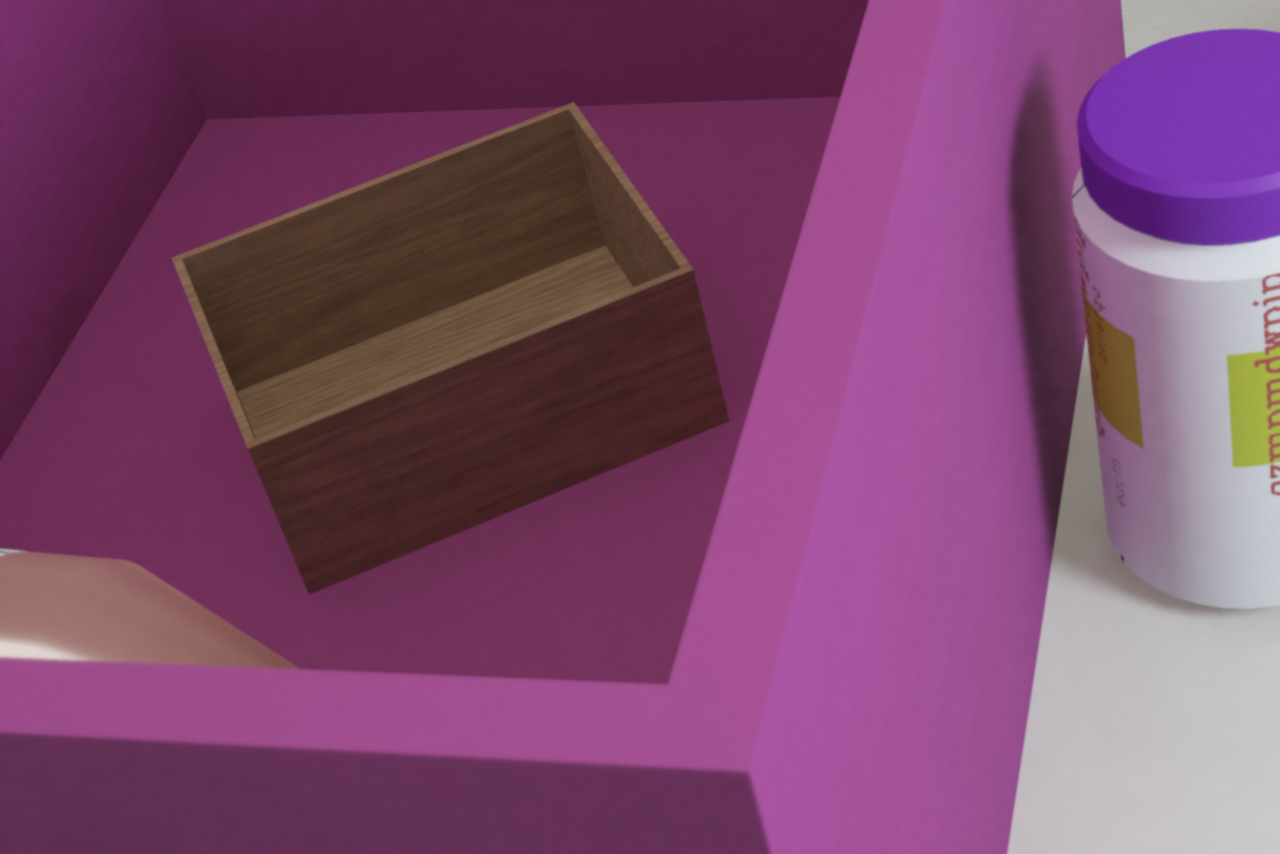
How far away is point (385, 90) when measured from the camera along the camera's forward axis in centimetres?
73.6

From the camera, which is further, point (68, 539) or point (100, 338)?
point (100, 338)

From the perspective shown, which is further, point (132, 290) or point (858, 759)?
point (132, 290)

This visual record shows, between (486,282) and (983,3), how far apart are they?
23.2cm

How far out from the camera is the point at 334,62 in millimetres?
733

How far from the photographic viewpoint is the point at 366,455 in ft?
1.860

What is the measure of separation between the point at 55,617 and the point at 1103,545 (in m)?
0.254

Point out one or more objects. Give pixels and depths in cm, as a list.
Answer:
- tray (437, 301): 65.3 cm

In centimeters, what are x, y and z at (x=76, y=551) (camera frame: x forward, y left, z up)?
(61.5, 14.5, -3.2)

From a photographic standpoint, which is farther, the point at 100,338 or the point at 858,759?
the point at 100,338

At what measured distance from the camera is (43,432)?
2.151ft

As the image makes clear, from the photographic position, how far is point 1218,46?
1.578 feet

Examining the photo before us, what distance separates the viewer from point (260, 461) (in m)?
0.557

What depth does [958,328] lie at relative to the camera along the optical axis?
0.431 metres

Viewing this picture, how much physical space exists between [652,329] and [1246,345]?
15.8 centimetres

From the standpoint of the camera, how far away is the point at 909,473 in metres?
0.389

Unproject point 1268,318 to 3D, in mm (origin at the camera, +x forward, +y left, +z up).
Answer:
(464, -122, 21)
